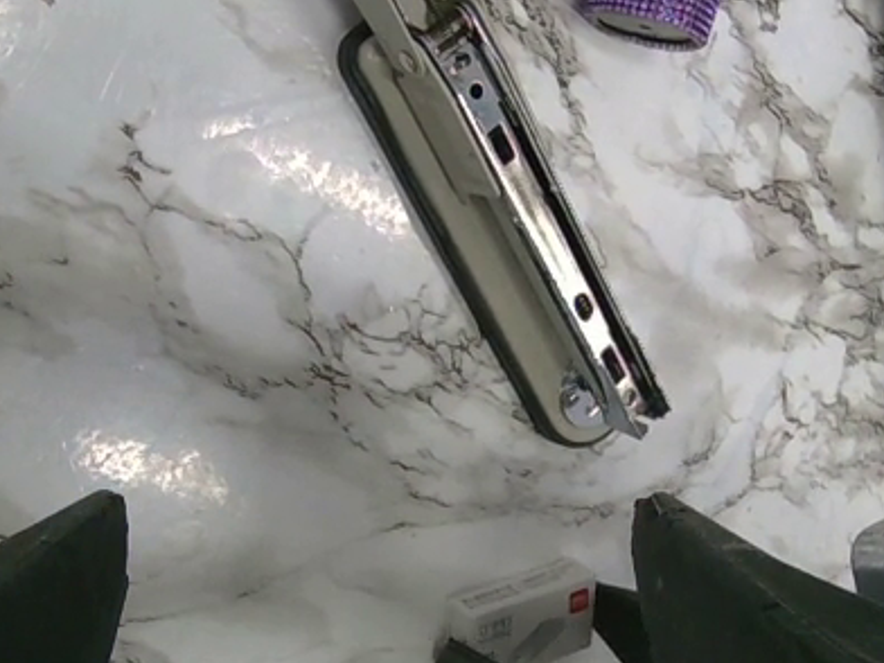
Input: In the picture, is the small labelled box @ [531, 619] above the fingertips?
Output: no
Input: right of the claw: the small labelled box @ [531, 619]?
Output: yes
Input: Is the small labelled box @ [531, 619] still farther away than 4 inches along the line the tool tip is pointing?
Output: no
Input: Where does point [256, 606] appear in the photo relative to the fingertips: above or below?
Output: below
